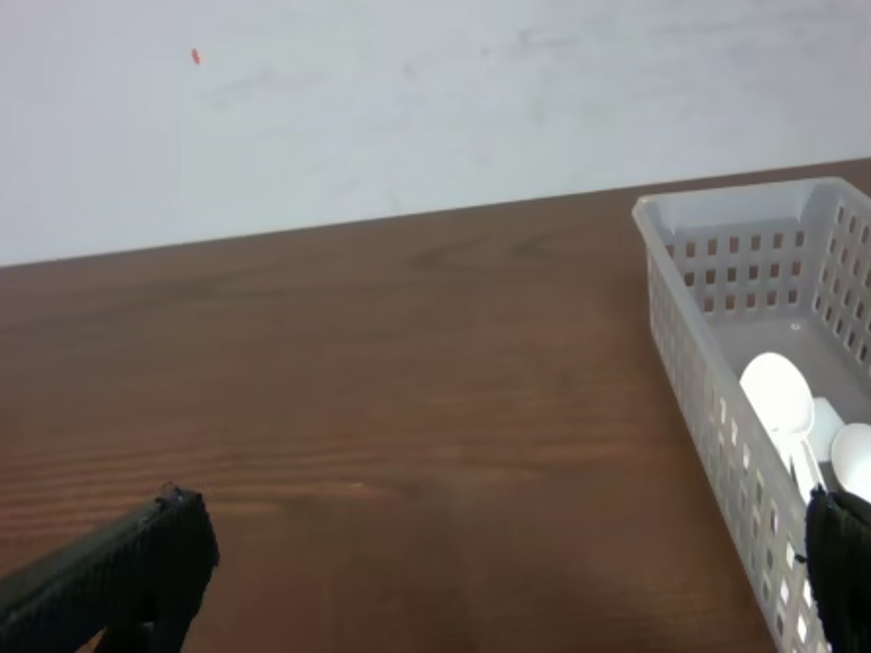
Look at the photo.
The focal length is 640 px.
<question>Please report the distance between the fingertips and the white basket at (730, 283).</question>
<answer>34.2 centimeters</answer>
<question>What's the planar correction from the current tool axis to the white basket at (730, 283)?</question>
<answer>right 14.4 centimeters / down 9.5 centimeters</answer>
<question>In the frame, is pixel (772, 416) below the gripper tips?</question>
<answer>no</answer>
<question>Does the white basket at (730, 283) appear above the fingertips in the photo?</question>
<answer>yes</answer>
